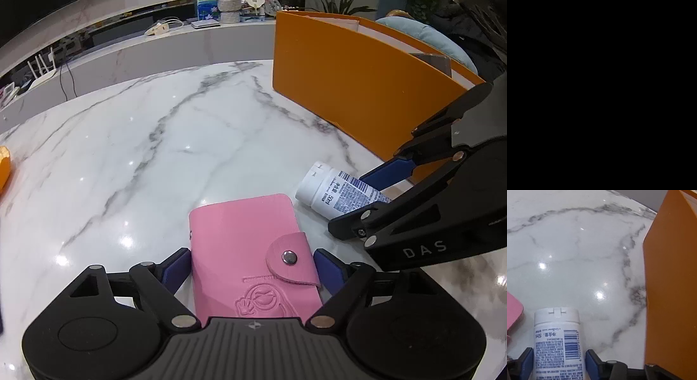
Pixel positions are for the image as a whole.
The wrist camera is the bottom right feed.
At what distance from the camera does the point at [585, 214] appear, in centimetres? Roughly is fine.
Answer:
28 cm
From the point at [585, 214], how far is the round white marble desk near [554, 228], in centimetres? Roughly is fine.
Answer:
6 cm
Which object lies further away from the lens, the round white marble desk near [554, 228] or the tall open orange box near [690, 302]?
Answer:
The round white marble desk
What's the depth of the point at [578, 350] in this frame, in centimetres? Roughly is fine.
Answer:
12 cm
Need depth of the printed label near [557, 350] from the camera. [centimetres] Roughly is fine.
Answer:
11 cm
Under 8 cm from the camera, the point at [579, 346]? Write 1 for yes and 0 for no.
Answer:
0
